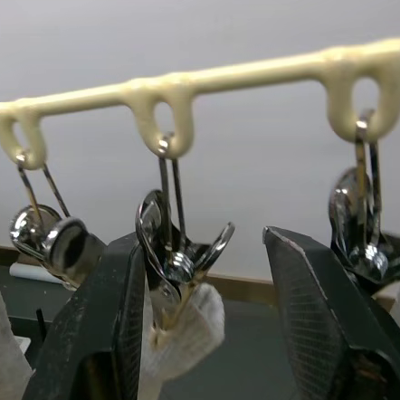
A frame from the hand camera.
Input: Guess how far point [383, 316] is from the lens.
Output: 7.0 cm
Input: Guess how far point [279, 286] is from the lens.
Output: 9.9 cm
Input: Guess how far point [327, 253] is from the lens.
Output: 8.0 cm
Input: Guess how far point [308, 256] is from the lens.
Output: 7.8 cm
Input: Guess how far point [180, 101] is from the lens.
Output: 9.6 cm
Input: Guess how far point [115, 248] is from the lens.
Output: 8.5 cm
